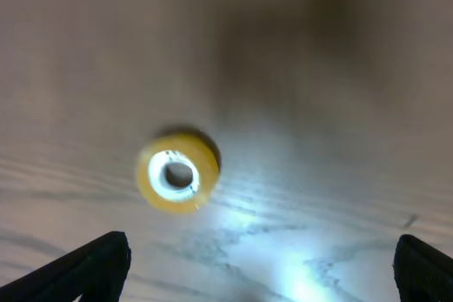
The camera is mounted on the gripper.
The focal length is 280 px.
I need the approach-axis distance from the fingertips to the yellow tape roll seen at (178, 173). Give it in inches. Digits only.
4.5
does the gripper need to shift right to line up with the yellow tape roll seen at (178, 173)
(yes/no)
No.
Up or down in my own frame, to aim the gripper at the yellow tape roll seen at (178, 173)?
down
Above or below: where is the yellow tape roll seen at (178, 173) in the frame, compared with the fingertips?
Above.
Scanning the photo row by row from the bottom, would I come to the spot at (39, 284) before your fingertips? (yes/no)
Yes.
